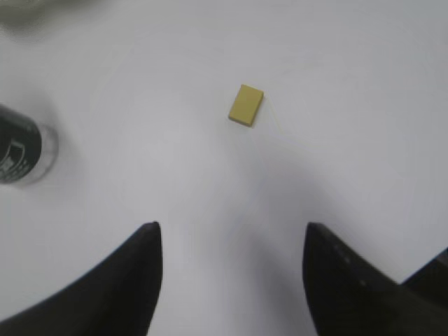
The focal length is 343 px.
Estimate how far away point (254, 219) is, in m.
0.283
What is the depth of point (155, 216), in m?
0.289
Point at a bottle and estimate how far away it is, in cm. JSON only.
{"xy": [17, 144], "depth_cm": 24.9}
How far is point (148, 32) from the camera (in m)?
0.323
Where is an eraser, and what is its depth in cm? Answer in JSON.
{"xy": [246, 105], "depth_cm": 29.2}
